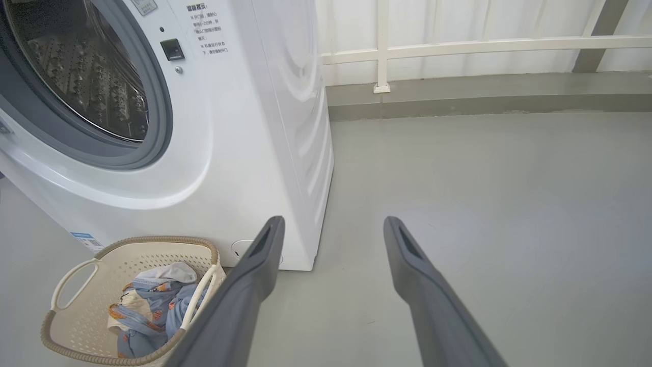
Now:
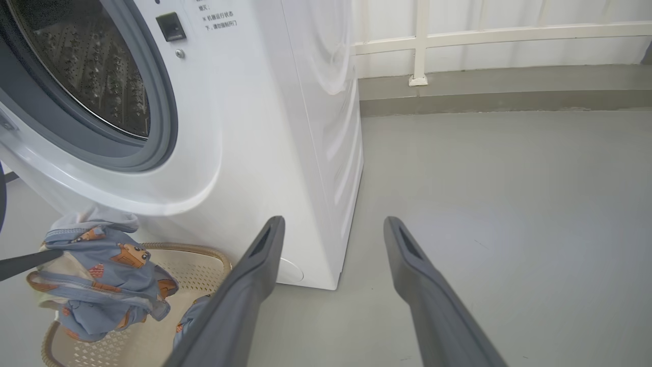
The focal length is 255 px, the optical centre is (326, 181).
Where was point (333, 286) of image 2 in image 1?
[309, 268]
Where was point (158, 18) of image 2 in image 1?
[161, 42]
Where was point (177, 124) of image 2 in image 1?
[171, 129]
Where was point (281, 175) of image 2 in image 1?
[262, 167]
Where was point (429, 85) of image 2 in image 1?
[391, 92]
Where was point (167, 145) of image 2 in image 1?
[161, 146]
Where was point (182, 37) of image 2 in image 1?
[181, 58]
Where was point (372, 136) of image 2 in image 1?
[342, 138]
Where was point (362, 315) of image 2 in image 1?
[334, 290]
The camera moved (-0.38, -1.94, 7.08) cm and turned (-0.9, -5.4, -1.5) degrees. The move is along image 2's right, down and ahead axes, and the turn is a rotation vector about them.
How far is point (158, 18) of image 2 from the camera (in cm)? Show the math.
In image 1: (161, 42)
Lens distortion: small
Without the rotation = (161, 42) rotated by (0.9, 5.4, 1.5) degrees = (195, 41)
Parallax in x = 195 − 158 = 37 px
Pixels from centre = 195 − 326 = -131 px
Depth = (focal length × move right − pixels from centre × move ahead) / parallax = (255 × (-0.38) − (-131) × 7.08) / 37 = (-96.9 − (-927.48)) / 37 = 830.58 / 37 = 22.4 cm
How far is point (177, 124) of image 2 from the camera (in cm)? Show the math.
In image 1: (171, 129)
Lens distortion: small
Without the rotation = (171, 129) rotated by (0.9, 5.4, 1.5) degrees = (203, 124)
Parallax in x = 203 − 177 = 26 px
Pixels from centre = 203 − 326 = -123 px
Depth = (focal length × move right − pixels from centre × move ahead) / parallax = (255 × (-0.38) − (-123) × 7.08) / 26 = (-96.9 − (-870.84)) / 26 = 773.94 / 26 = 29.8 cm
